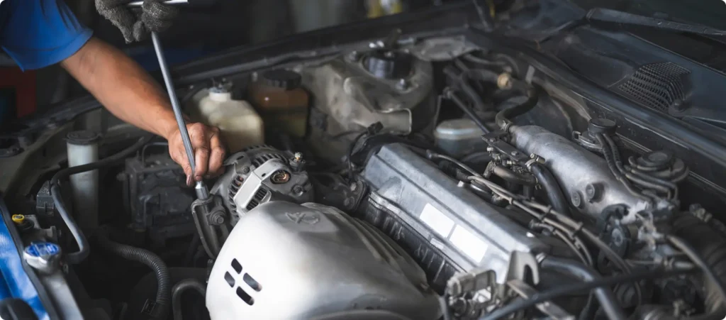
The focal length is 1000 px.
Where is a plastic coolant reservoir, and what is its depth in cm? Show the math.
Position in the image: (229, 118)
Opposite edges: (197, 94), (264, 142)
Size in the image = √((264 − 197)² + (142 − 94)²) = 82 px
Real size ≈ 14.7 cm
Depth = focal length × real size / size in the image = 1000 × 14.7 / 82 = 179.3 cm
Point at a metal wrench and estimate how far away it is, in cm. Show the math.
Position in the image: (179, 115)
Opposite edges: (152, 32), (203, 199)
Size in the image = √((203 − 152)² + (199 − 32)²) = 175 px
Real size ≈ 28.3 cm
Depth = focal length × real size / size in the image = 1000 × 28.3 / 175 = 161.7 cm
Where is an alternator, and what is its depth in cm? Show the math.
Position in the image: (262, 179)
Opposite edges: (212, 188), (306, 172)
Size in the image = √((306 − 212)² + (188 − 172)²) = 95 px
Real size ≈ 15.7 cm
Depth = focal length × real size / size in the image = 1000 × 15.7 / 95 = 165.3 cm
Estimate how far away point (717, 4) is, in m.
1.809
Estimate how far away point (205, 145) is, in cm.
165.3
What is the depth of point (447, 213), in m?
1.508
